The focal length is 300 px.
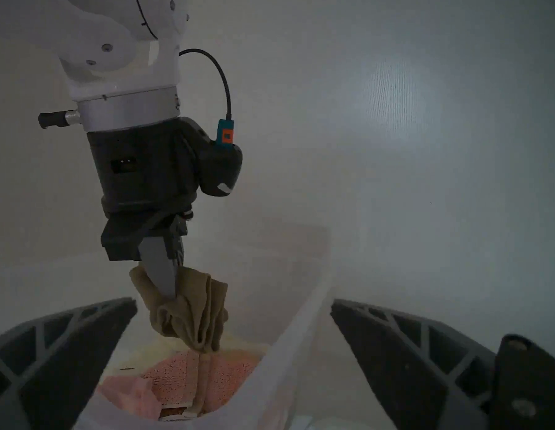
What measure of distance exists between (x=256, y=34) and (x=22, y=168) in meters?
0.677

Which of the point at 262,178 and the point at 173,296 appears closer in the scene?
the point at 173,296

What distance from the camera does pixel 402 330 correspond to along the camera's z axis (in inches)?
3.45

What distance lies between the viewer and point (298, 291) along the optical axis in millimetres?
581

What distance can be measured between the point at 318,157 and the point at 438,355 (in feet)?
1.813

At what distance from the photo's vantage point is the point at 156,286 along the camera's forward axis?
0.898ft

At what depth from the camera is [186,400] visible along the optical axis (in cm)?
32.5

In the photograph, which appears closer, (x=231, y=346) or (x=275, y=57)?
(x=231, y=346)

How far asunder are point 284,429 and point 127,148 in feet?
1.308

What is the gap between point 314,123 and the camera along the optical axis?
60.4 cm

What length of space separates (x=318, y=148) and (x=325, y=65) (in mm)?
165

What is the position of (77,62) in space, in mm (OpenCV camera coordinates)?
(-122, -96, 161)

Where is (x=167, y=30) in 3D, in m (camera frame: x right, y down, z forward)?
(-0.067, -0.118, 0.175)

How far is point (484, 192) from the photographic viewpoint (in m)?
0.523

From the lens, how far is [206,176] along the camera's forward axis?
227 millimetres

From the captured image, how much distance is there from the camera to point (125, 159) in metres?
0.197

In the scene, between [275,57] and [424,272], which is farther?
[275,57]
